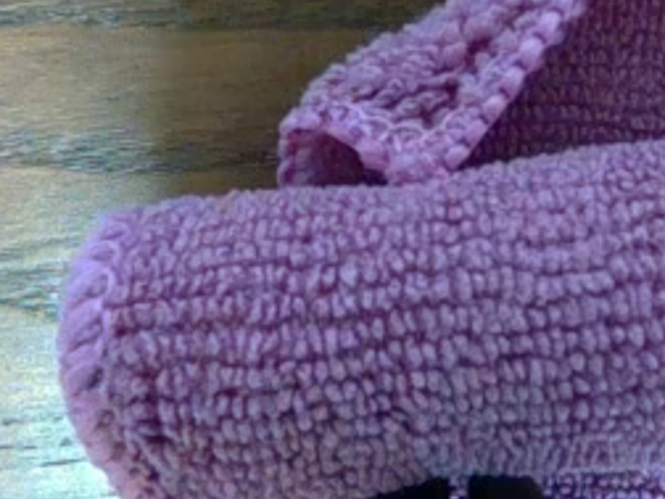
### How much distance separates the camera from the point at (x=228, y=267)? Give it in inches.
The point at (x=228, y=267) lies at roughly 2.8 inches from the camera.

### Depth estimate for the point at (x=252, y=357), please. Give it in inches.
The camera sees the point at (x=252, y=357) at a depth of 2.8 inches.

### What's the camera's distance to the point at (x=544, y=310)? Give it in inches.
The z-distance from the camera to the point at (x=544, y=310) is 2.6 inches.

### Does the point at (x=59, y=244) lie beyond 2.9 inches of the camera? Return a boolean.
True

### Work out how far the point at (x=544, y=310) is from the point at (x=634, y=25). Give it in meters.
The distance separating the point at (x=544, y=310) and the point at (x=634, y=25) is roughly 0.030 meters.

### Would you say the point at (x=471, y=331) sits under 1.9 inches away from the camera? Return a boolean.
False

